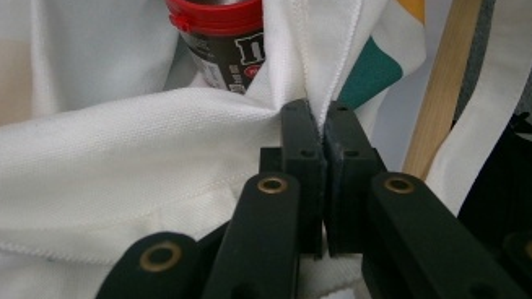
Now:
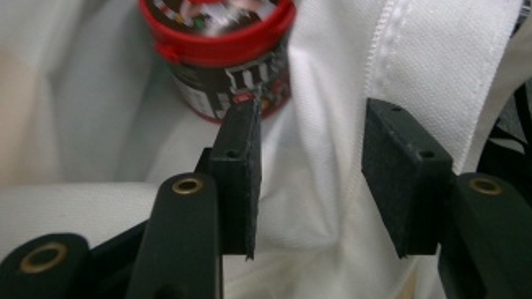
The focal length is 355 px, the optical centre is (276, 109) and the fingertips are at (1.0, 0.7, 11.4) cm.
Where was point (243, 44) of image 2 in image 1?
[249, 14]
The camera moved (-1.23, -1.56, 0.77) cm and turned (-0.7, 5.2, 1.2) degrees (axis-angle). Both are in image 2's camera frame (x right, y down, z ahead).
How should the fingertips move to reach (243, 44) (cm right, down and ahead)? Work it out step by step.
Match in image 1: (249, 14)
Lens distortion: small
With the camera's turn undone = (249, 14) rotated by (0.7, -5.2, -1.2) degrees = (214, 9)
Shift in y = 9 - 44 = -35 px
Pixels from centre = 9 - 109 = -100 px
Depth = (focal length × move down - pixels from centre × move ahead) / shift = (355 × (-1.56) - (-100) × 0.77) / (-35) = (-553.8 - (-77)) / (-35) = -476.8 / (-35) = 13.6 cm
Right of the camera = (x - centre x) × depth / focal length = (243 - 276) × 13.6 / 355 = -1.3 cm
Down from the camera = (y - centre y) × depth / focal length = (44 - 109) × 13.6 / 355 = -2.5 cm
Offset = (right, down, depth) - fingertips = (-1.3, -2.5, 13.6) - (1.0, 0.7, 11.4) = (-2.3, -3.2, 2.2) cm
Between the fingers? no
